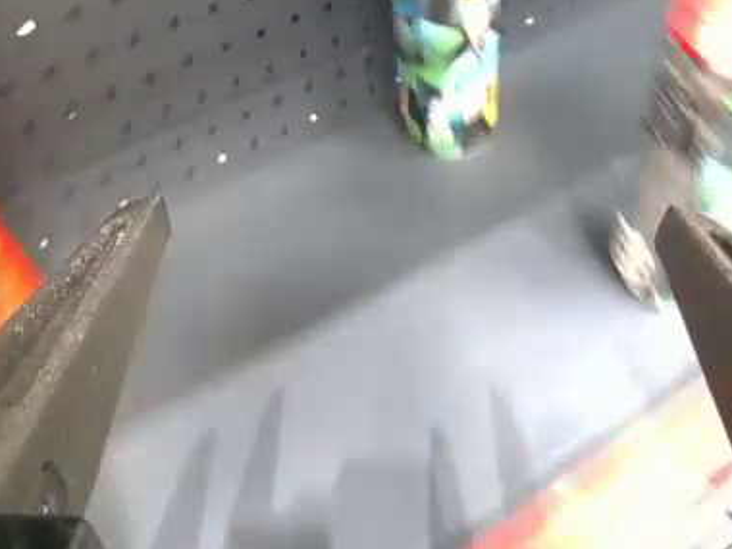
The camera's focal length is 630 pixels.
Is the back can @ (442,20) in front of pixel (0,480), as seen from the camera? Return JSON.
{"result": false}
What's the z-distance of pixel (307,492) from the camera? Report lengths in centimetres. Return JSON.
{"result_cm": 28.4}
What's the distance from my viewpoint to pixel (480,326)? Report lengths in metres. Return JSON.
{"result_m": 0.337}
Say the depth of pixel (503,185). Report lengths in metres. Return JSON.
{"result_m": 0.407}
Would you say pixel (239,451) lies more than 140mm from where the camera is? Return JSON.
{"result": true}
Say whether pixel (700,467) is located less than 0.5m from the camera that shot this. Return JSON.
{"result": true}
